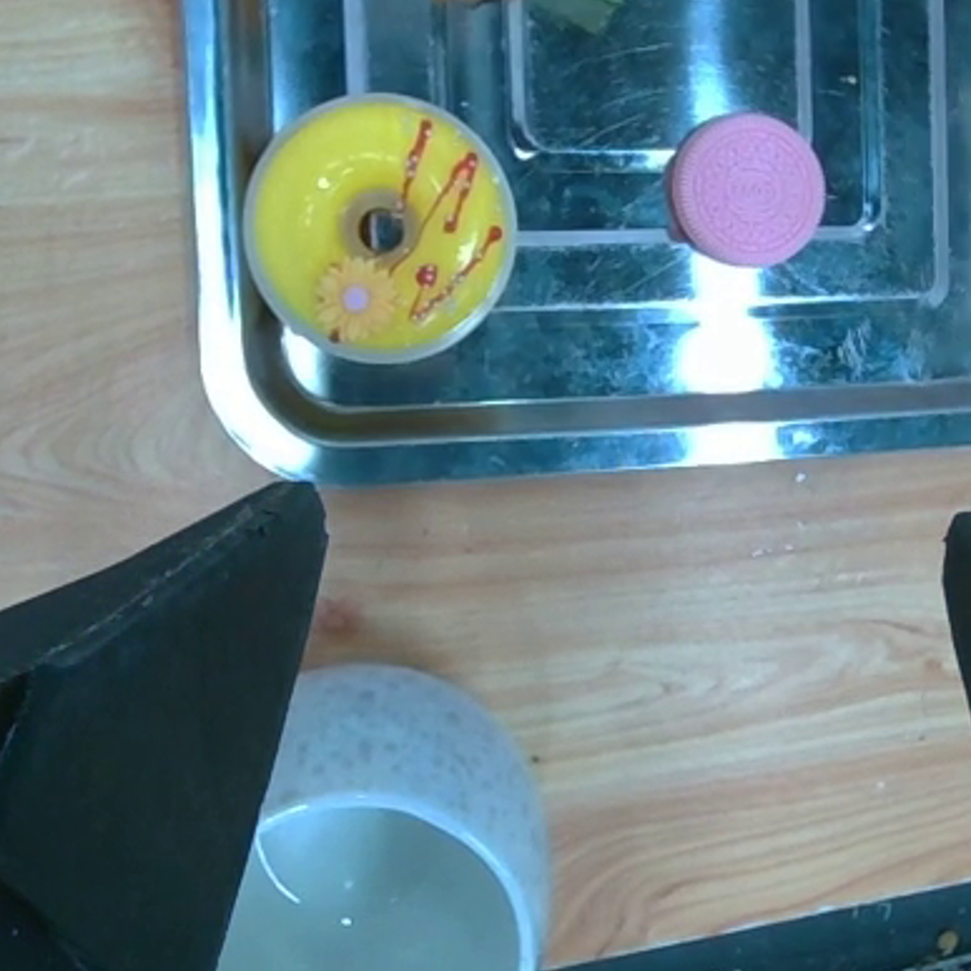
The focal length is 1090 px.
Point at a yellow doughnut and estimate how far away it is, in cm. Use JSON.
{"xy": [377, 189], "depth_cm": 27.2}
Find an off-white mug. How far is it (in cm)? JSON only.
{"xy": [400, 861], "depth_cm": 29.7}
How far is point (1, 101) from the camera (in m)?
0.278
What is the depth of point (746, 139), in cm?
31.3
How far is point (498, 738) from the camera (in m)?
0.267
